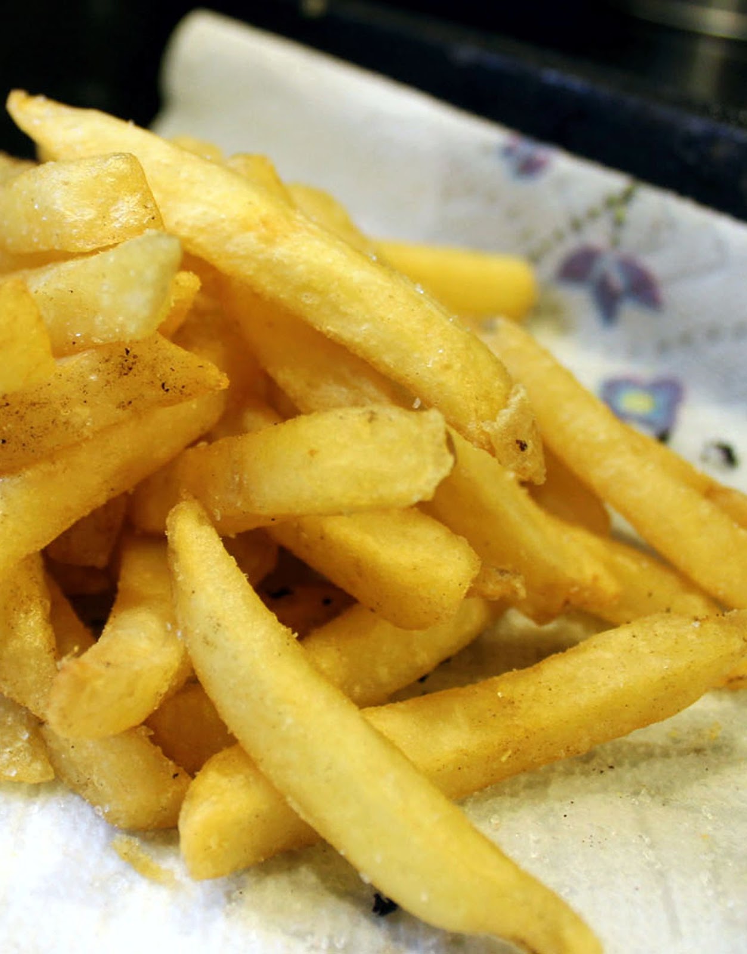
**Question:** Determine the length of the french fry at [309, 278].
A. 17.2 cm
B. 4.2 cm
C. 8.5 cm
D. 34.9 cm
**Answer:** C

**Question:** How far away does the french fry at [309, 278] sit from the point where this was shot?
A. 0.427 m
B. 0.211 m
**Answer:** B

